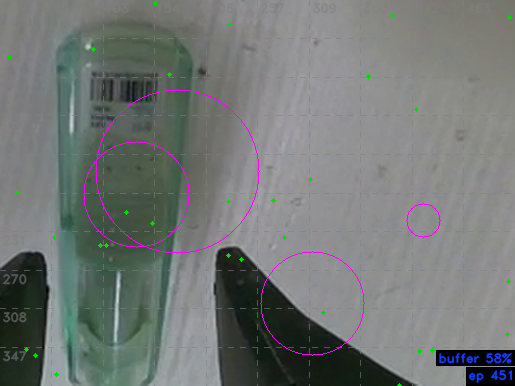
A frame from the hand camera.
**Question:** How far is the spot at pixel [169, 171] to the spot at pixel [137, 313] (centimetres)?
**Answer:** 3.3

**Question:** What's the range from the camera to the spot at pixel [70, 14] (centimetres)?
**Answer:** 15.1

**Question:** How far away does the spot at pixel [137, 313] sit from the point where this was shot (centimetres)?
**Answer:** 16.8

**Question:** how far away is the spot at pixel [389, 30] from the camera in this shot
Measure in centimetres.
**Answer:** 16.9

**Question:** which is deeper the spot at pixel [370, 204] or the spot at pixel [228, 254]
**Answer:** spot at pixel [370, 204]

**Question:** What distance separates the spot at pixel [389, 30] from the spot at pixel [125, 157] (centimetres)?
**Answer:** 6.4

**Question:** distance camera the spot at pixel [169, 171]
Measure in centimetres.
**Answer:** 16.1

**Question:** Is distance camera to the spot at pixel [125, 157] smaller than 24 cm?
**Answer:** Yes

